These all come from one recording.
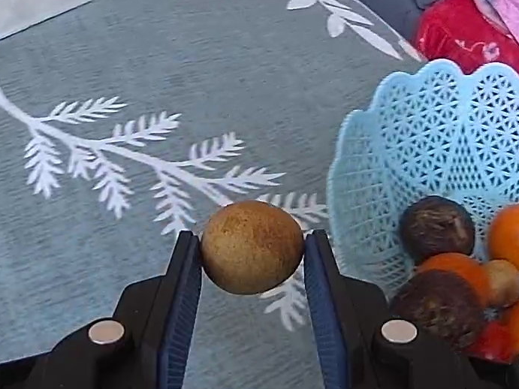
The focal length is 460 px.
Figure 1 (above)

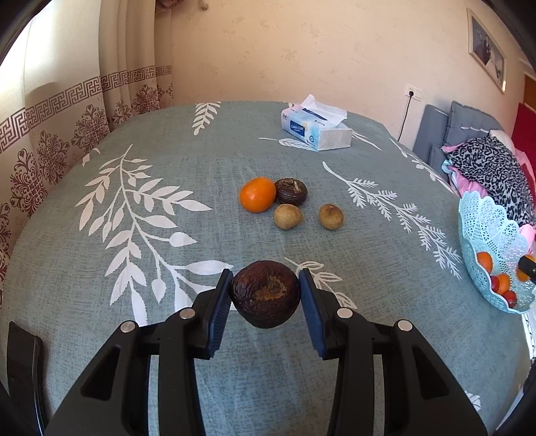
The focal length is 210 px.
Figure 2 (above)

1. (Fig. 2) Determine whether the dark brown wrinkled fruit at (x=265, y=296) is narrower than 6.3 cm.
yes
